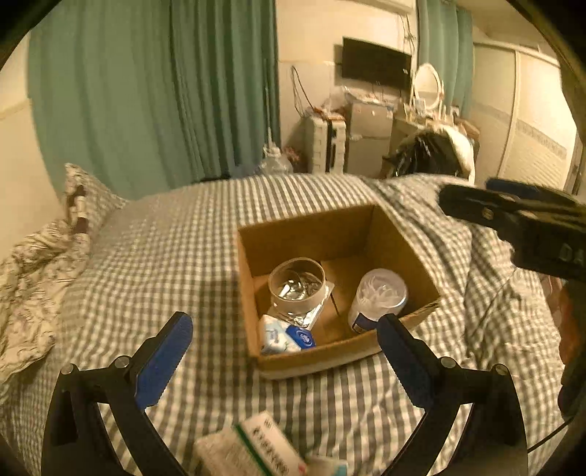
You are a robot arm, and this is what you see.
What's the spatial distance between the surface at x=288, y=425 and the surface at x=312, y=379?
0.071m
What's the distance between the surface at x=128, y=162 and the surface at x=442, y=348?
1.423m
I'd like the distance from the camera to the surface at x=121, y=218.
0.533m
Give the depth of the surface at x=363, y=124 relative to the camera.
1.557m
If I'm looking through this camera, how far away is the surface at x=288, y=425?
0.220m
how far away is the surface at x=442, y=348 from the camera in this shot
0.266m
